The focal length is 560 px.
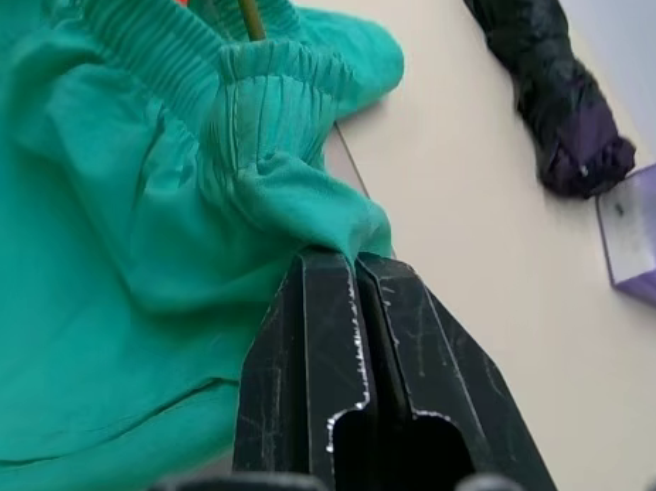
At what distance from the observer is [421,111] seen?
0.415 meters

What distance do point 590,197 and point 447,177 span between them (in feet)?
0.480

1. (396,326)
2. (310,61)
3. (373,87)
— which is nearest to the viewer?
(396,326)

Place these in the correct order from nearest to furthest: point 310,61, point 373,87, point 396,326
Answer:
point 396,326 → point 310,61 → point 373,87

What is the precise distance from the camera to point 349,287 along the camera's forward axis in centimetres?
7.3

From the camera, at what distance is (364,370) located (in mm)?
62

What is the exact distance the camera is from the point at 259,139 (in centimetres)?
10.4

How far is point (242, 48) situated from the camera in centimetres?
10.9

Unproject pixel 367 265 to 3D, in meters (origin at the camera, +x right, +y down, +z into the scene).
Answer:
(0.006, 0.003, 0.083)

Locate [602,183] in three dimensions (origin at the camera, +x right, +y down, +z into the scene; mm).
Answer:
(213, -49, 444)

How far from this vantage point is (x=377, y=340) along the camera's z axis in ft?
0.225

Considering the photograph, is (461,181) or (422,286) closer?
(422,286)

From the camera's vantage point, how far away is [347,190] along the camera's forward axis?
9.5 cm

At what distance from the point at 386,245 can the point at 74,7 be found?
10.8 centimetres

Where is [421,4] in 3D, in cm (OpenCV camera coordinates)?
(7.9, -20.4, 47.5)

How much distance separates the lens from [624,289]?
0.447 m

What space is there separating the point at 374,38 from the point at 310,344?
12.43 inches

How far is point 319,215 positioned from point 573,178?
39.9 centimetres

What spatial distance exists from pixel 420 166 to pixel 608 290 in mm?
185

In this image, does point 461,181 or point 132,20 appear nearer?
point 132,20

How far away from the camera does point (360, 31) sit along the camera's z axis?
343mm

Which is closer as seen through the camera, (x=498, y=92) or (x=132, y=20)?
(x=132, y=20)

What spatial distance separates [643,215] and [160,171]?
42.7cm
